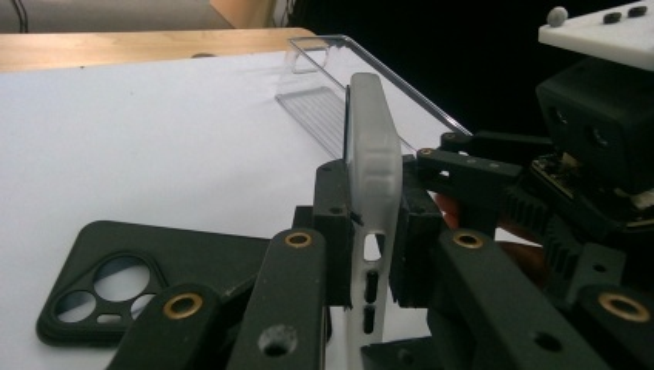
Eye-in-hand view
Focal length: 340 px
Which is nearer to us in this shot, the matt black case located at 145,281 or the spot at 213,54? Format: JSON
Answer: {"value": "matt black case located at 145,281"}
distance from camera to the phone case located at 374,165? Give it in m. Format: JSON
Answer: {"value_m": 0.083}
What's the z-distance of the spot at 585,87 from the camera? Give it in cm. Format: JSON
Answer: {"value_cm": 11.2}
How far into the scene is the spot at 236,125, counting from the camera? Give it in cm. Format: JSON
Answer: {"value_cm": 34.4}
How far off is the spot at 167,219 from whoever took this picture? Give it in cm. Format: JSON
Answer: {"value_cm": 24.7}
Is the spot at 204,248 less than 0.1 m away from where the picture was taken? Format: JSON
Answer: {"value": false}
